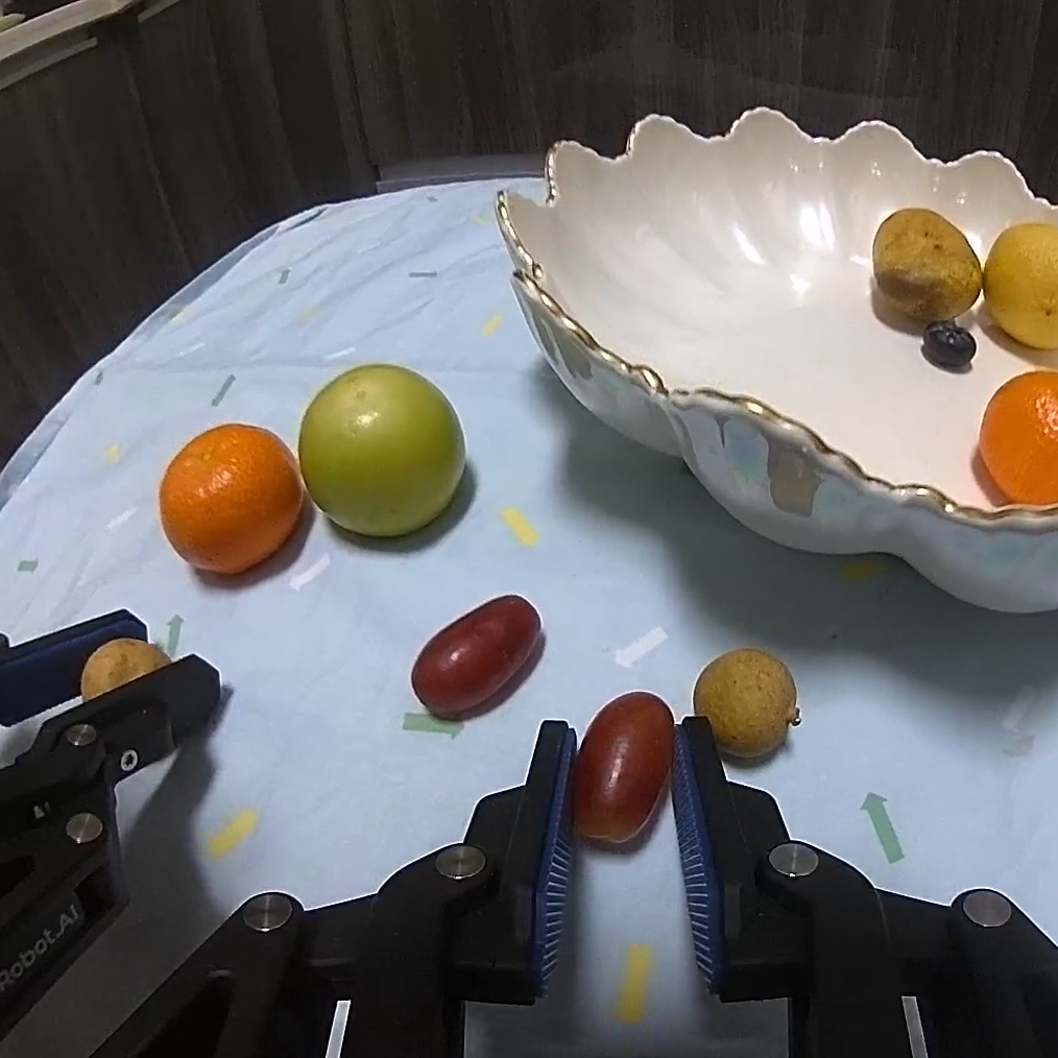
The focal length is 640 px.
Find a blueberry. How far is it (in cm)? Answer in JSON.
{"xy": [952, 347], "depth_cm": 20.5}
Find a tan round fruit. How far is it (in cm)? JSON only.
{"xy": [748, 696], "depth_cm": 12.5}
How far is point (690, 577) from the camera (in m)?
0.164
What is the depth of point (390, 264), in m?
0.288
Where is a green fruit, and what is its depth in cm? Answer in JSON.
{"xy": [383, 456], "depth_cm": 15.2}
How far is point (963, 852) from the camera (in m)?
0.115
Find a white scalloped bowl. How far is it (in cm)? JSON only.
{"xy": [691, 282], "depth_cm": 24.0}
